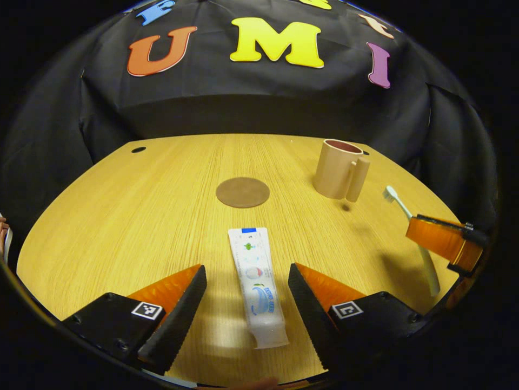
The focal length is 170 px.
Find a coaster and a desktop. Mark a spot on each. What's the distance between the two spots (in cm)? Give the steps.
Coaster: pixel (242, 192), depth ≈ 30.5 cm
Desktop: pixel (132, 216), depth ≈ 23.7 cm
Gap in the image plane ≈ 18.4 cm
Depth gap = 30.5 - 23.7 = 6.8 cm
Straight-line distance = √(gap in the image plane² + depth gap²) = √(18.4² + 6.8²) = 19.6 cm
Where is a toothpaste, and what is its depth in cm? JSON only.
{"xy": [257, 286], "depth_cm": 14.8}
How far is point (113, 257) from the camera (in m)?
0.169
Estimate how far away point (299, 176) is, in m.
0.363
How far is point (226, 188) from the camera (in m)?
0.315
